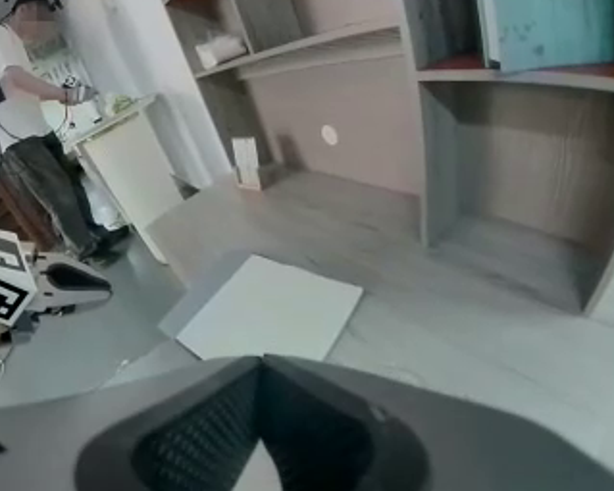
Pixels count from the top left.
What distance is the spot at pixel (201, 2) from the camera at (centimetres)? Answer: 58.2 cm
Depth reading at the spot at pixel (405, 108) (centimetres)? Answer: 47.9 cm
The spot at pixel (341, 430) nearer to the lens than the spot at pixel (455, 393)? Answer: yes
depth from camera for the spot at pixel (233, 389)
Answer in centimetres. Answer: 9.0 cm
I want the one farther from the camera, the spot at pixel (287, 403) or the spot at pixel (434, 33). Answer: the spot at pixel (434, 33)
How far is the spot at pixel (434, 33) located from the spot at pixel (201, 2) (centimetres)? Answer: 64.5 cm
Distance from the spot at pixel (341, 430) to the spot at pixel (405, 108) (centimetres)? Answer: 52.5 cm
